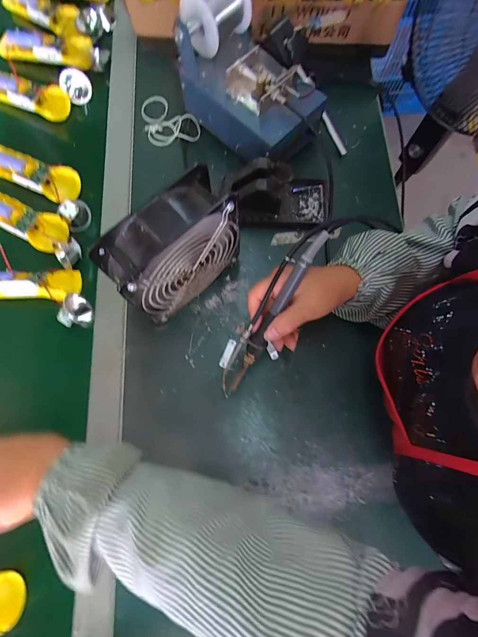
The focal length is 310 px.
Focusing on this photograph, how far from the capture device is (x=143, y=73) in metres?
0.505

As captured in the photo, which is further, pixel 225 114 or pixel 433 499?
pixel 225 114

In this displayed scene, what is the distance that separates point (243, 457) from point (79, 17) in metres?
0.743

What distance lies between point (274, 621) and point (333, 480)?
0.175 m

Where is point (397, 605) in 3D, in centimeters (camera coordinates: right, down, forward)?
(9.4, 17.1, 18.5)

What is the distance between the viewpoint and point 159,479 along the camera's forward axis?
0.995 ft

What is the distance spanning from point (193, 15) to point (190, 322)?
0.383m

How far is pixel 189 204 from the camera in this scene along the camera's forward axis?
0.305m

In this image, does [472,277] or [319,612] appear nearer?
[319,612]

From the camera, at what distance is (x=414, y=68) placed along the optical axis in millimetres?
472

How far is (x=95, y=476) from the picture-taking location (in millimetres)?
278

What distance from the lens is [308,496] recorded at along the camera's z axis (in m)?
0.364

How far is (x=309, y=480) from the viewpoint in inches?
14.49

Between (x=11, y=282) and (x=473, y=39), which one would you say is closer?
(x=11, y=282)

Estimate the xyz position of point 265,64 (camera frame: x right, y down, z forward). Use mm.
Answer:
(36, -352, 431)

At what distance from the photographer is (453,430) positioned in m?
0.246

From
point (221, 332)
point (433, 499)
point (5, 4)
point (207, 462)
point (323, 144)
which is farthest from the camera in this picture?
point (5, 4)

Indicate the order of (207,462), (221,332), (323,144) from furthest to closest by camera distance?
(323,144)
(221,332)
(207,462)

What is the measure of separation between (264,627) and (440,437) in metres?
0.194

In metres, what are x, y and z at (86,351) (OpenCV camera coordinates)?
(-0.227, 0.050, 0.463)

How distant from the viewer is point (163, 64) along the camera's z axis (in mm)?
531

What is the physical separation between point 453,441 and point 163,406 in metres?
0.300

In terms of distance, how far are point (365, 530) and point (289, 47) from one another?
0.603 meters
